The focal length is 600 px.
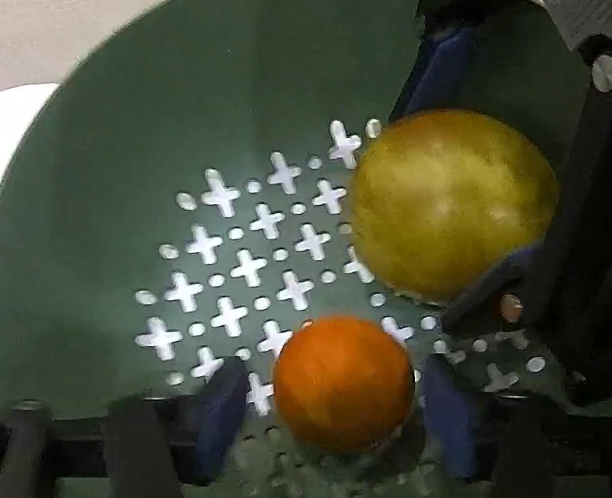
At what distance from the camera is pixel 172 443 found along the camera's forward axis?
103mm

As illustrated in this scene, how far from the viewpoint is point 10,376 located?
0.142 m

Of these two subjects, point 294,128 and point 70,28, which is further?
point 70,28

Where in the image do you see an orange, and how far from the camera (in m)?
(342, 382), 0.157 m

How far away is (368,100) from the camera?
9.02 inches

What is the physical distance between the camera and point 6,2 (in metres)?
0.316

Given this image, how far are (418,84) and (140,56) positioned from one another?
0.091 m

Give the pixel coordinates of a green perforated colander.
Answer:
(75, 189)

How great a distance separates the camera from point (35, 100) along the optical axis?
10.88 inches

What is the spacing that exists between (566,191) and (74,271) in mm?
146

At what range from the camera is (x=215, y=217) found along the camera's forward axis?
0.778 feet

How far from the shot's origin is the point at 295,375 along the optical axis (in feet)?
0.530

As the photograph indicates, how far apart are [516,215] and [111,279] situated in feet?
0.440

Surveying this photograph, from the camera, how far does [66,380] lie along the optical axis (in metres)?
0.160

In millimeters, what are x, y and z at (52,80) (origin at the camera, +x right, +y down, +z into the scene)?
(-135, -87, 286)

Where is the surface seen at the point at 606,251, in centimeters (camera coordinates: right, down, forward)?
(6.1, 0.1, 11.1)

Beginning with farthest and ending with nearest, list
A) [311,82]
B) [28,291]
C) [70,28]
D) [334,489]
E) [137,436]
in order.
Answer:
[70,28]
[311,82]
[334,489]
[28,291]
[137,436]

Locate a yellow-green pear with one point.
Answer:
(452, 200)

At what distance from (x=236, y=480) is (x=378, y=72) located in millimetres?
156

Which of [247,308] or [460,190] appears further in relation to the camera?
[247,308]
